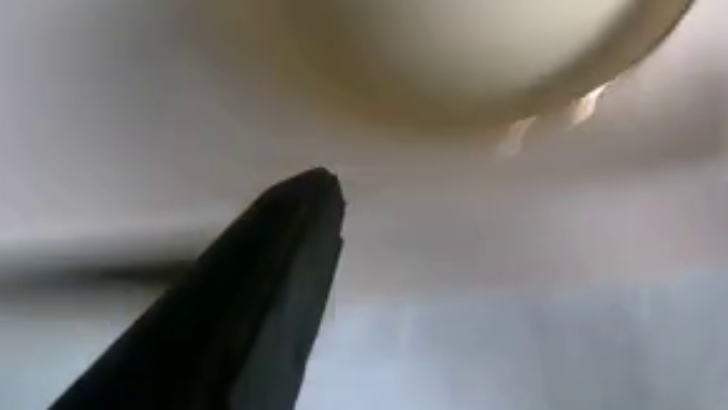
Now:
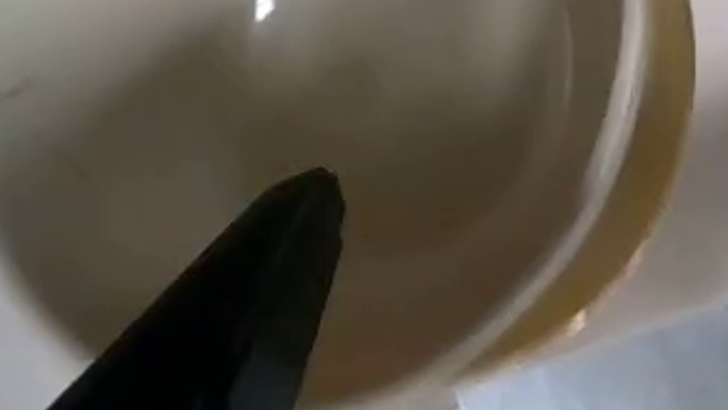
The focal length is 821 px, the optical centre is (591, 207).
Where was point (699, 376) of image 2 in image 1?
[565, 361]
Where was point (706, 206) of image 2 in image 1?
[695, 68]
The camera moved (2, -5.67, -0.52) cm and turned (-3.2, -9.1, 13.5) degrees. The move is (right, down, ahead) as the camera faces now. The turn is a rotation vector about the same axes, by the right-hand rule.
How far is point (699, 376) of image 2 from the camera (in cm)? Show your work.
Match in image 1: (565, 361)
Lens distortion: small
With the camera's turn undone = (565, 361) rotated by (3.2, 9.1, -13.5) degrees = (726, 302)
Parallax in y = 302 − 376 = -74 px
Pixels from centre = 302 − 207 = 95 px
Depth = (focal length × move down − pixels from centre × move ahead) ÷ parallax = (821 × (-5.67) − 95 × (-0.52)) ÷ (-74) = (-4655.07 − (-49.4)) ÷ (-74) = -4605.67 ÷ (-74) = 62.2 cm
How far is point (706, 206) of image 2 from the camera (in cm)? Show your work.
Match in image 1: (695, 68)
Lens distortion: small
With the camera's turn undone = (695, 68) rotated by (3.2, 9.1, -13.5) degrees = (789, -21)
Parallax in y = -21 − 206 = -227 px
Pixels from centre = -21 − 207 = -228 px
Depth = (focal length × move down − pixels from centre × move ahead) ÷ parallax = (821 × (-5.67) − (-228) × (-0.52)) ÷ (-227) = (-4655.07 − 118.56) ÷ (-227) = -4773.63 ÷ (-227) = 21.0 cm
